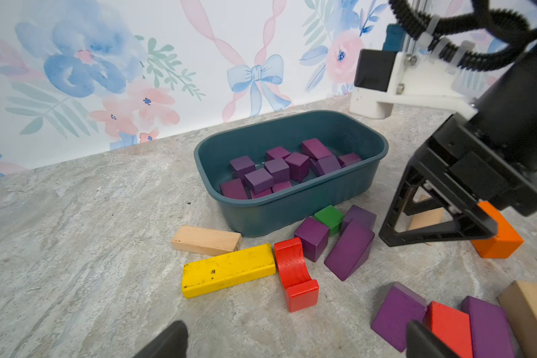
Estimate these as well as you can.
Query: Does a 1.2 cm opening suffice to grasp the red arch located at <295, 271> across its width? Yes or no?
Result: no
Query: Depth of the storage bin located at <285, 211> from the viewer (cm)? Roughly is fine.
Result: approx. 26 cm
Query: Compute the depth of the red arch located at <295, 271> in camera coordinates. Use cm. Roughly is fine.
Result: approx. 22 cm
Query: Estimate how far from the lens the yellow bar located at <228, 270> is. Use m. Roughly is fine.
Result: approx. 0.22 m
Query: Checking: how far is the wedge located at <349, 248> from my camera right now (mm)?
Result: approx. 234 mm
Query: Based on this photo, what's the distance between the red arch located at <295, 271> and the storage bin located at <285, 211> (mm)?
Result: approx. 65 mm
